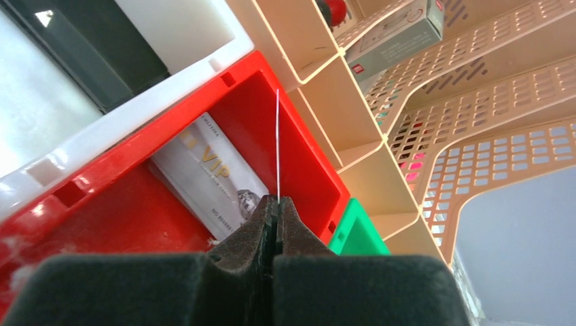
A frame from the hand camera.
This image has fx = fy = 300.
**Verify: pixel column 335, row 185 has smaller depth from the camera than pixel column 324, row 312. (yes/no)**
no

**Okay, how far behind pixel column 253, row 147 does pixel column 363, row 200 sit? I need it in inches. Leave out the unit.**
3.0

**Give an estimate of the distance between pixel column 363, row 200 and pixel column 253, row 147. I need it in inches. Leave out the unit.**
5.3

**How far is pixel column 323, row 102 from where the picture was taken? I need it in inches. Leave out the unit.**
9.8

